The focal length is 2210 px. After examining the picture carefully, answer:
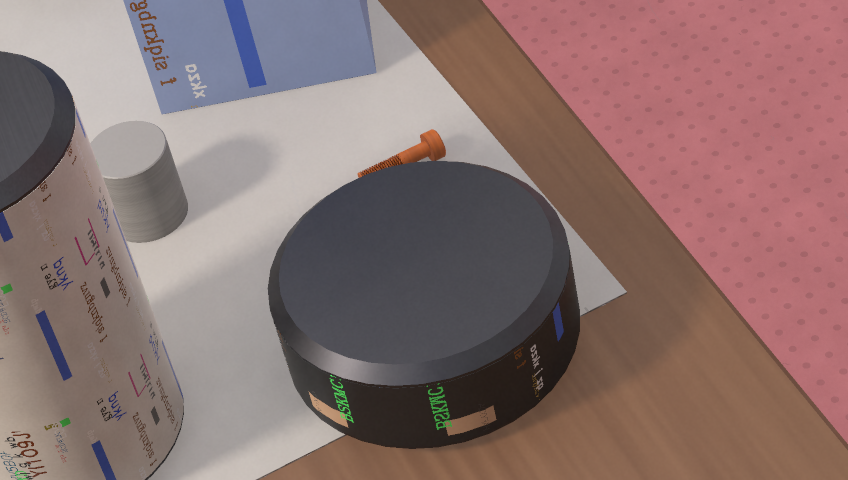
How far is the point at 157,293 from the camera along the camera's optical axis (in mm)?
669

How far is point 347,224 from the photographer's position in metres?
0.63

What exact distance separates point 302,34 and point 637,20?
1.22 m

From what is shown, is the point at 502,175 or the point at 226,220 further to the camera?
the point at 226,220

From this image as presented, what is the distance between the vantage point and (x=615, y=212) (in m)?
0.66

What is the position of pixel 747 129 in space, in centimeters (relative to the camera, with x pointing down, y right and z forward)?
(-8.9, 26.1, 178.7)

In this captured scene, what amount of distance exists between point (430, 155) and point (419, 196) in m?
0.06

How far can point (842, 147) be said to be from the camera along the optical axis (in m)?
1.76

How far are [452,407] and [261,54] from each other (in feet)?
0.55

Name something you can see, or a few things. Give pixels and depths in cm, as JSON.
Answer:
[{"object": "bolt", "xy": [414, 153], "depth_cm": 68.4}]

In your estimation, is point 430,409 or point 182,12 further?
point 182,12

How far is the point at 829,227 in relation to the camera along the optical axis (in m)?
1.70

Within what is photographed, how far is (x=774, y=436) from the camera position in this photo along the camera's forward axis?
1.951ft

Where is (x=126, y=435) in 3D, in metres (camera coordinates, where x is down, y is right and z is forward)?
(0.053, -0.080, 0.599)

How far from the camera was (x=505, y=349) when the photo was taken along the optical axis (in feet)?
1.93

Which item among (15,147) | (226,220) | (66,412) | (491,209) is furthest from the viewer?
(226,220)

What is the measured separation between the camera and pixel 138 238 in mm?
684

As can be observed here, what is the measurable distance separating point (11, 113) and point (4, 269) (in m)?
0.04
